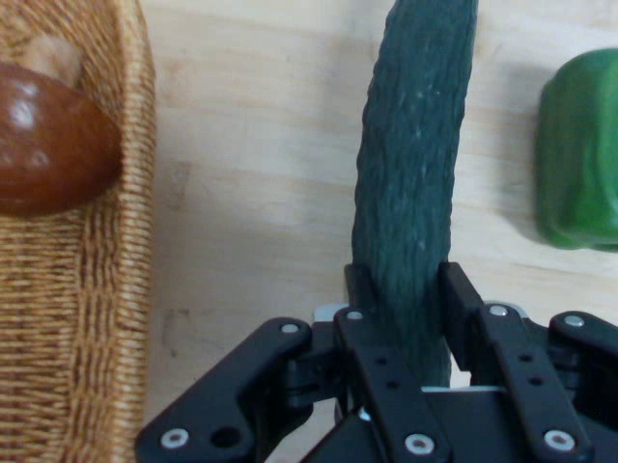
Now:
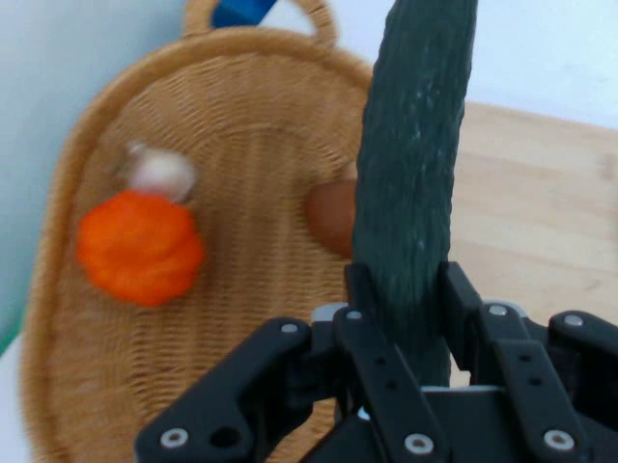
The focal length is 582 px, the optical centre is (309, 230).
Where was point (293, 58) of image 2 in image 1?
out of view
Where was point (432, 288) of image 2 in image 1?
moved
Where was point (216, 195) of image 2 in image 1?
out of view
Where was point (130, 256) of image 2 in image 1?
out of view
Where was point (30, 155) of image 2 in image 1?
out of view
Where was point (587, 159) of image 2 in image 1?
hidden
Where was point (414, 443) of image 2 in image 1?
on the gripper
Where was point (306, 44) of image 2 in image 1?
out of view
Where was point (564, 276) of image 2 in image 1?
hidden
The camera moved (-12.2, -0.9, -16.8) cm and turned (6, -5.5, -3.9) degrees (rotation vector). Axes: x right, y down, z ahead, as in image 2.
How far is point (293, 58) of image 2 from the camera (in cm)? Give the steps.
In image 1: out of view, so can't triangulate
Estimated depth ≈ 44.0 cm
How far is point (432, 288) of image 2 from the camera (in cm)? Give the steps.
In image 1: it moved, so can't triangulate
Estimated depth ≈ 18.0 cm
